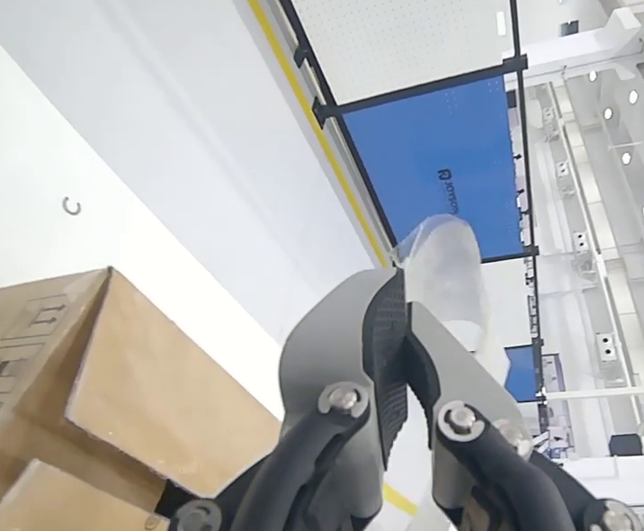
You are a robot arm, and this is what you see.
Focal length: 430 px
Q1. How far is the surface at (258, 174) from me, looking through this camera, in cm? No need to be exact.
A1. Relative to the camera, the surface at (258, 174) sits at a depth of 194 cm.

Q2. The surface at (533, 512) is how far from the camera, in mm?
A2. The distance between the lens and the surface at (533, 512) is 62 mm.

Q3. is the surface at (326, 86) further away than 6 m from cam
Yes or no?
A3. no

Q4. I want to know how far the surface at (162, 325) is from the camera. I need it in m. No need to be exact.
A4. In this image, the depth of the surface at (162, 325) is roughly 0.32 m.

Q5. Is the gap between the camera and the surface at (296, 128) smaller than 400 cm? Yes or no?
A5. yes

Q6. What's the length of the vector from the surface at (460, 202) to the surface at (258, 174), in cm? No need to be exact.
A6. The segment joining the surface at (460, 202) and the surface at (258, 174) has a length of 146 cm.

